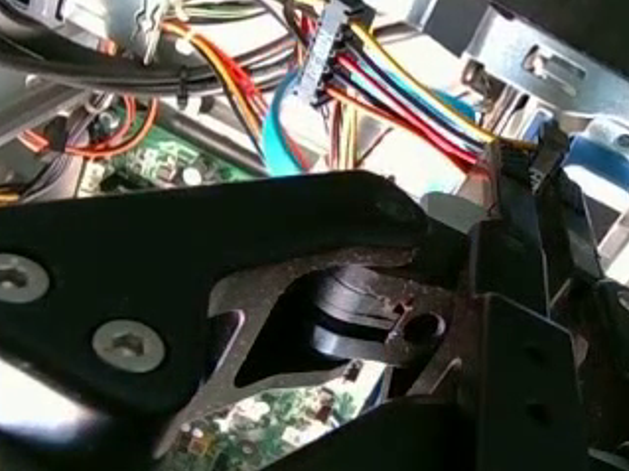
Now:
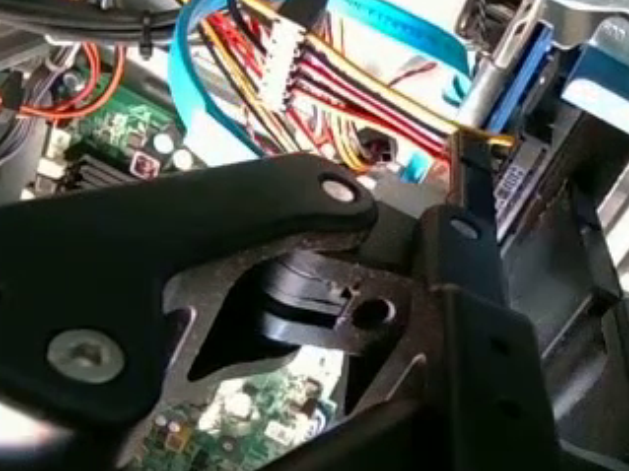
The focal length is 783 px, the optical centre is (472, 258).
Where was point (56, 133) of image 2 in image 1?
[91, 166]
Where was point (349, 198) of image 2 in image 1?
moved
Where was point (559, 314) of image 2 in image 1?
hidden
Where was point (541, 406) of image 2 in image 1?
on the gripper
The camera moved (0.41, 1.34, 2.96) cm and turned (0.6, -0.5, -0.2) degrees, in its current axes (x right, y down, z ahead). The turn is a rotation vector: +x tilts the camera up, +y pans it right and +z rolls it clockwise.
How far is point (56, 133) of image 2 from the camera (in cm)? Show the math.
Match in image 1: (91, 166)
Lens distortion: small
Without the rotation = (91, 166) rotated by (-0.6, 0.5, 0.2) degrees = (100, 173)
Disparity in x = 100 − 56 = 44 px
Pixels from centre = 100 − 472 = -372 px
Depth = (focal length × move right − pixels from centre × move ahead) ÷ disparity = (783 × 0.41 − (-372) × 2.96) ÷ 44 = (321.03 − (-1101.12)) ÷ 44 = 1422.15 ÷ 44 = 32.3 cm
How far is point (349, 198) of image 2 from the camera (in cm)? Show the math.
Match in image 1: it moved, so can't triangulate
Depth by eye ≈ 11.0 cm
